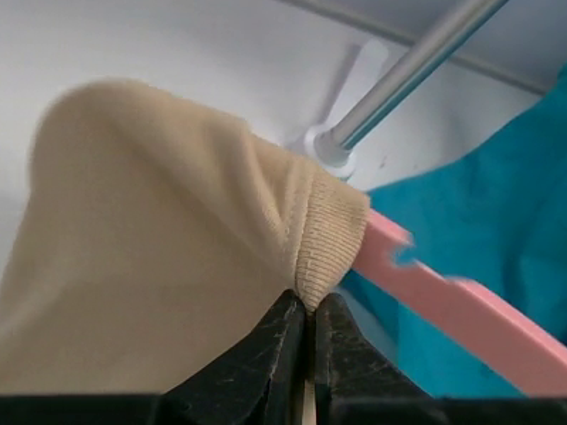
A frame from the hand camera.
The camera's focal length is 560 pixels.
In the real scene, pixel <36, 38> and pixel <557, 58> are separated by 67 cm, point to point.
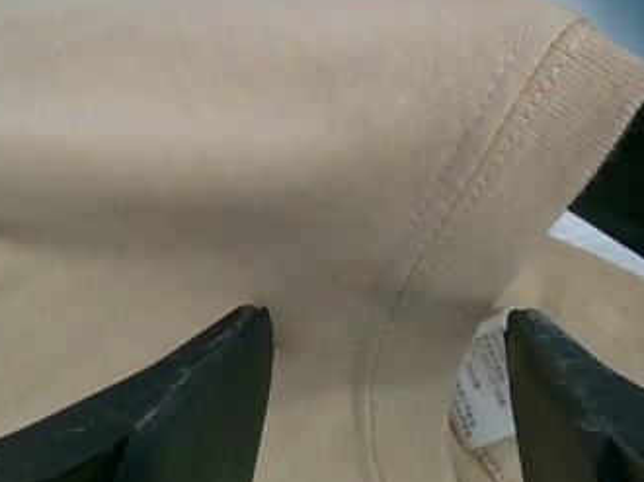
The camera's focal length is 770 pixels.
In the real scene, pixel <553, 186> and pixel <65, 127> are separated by 11 cm, point to point.
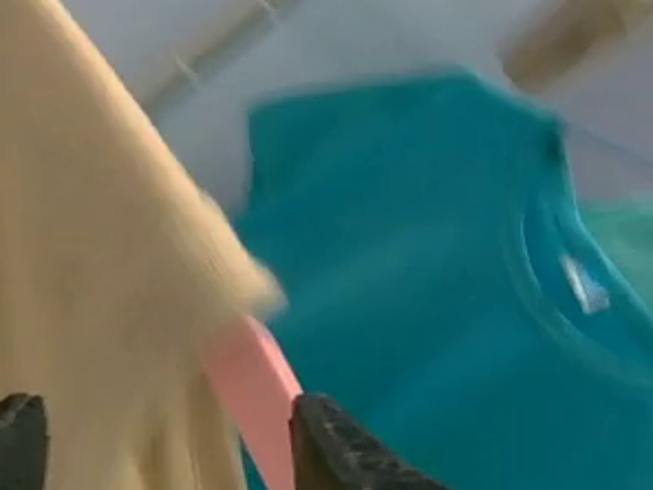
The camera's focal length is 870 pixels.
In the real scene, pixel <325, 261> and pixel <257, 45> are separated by 26 cm, point to point.
